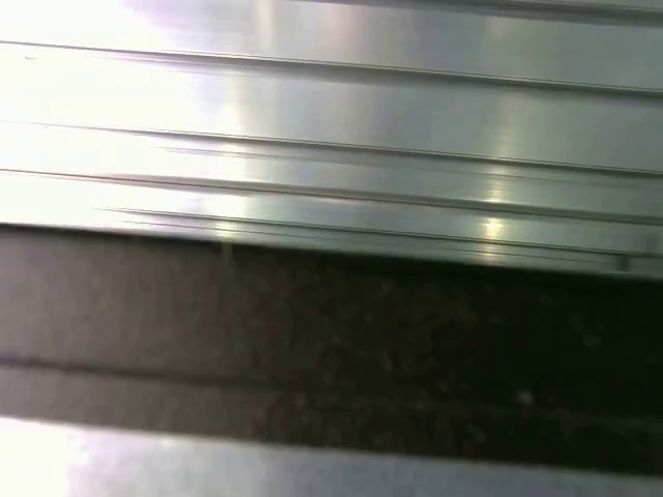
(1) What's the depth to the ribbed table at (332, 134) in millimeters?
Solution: 204 mm
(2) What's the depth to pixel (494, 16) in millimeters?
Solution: 188 mm
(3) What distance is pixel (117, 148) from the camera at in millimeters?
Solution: 214 mm
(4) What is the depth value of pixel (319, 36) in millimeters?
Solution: 192 mm
